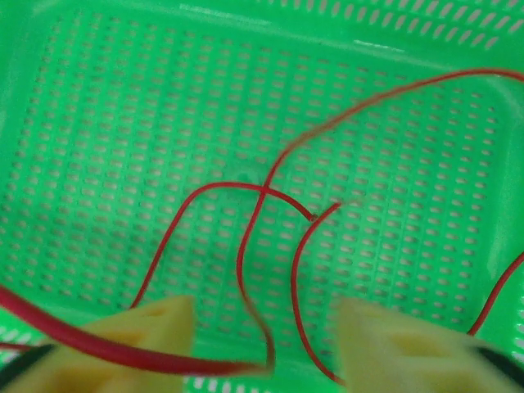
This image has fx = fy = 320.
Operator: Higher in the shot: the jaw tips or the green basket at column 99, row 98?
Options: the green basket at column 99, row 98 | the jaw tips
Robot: the green basket at column 99, row 98
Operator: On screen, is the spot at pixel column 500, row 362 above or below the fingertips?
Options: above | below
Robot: below
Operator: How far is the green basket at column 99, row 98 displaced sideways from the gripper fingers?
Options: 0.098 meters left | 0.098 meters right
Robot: 0.098 meters left
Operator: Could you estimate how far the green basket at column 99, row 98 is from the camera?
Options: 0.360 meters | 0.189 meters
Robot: 0.189 meters
